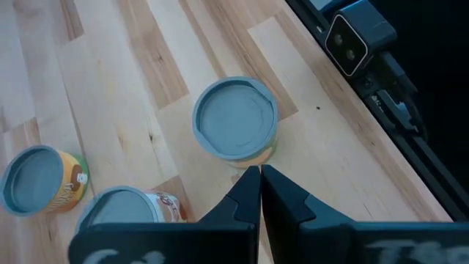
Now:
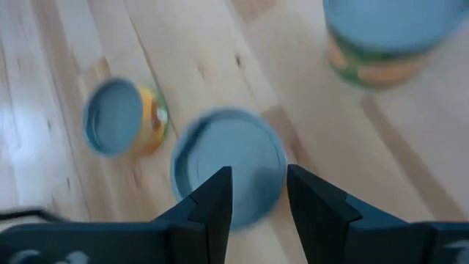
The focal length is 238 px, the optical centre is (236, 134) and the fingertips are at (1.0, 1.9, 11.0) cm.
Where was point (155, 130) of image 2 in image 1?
[74, 190]
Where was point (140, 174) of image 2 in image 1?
[55, 228]
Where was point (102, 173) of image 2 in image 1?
[15, 231]
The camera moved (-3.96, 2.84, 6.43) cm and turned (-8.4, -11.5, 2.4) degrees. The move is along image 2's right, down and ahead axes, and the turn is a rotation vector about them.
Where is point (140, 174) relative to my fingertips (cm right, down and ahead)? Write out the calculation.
In image 1: (55, 228)
Lens distortion: small, but the shift is too small to rely on once the turn is undone
Depth ≈ 21.3 cm
Right of the camera = (x - centre x) · depth / focal length = (140 - 236) · 21.3 / 238 = -8.6 cm
Down from the camera = (y - centre y) · depth / focal length = (174 - 134) · 21.3 / 238 = 3.6 cm
Offset = (right, down, depth) - fingertips = (-8.6, 3.6, 21.3) - (1.0, 1.9, 11.0) = (-9.6, 1.7, 10.3) cm
Is that point where the fingertips would close? no
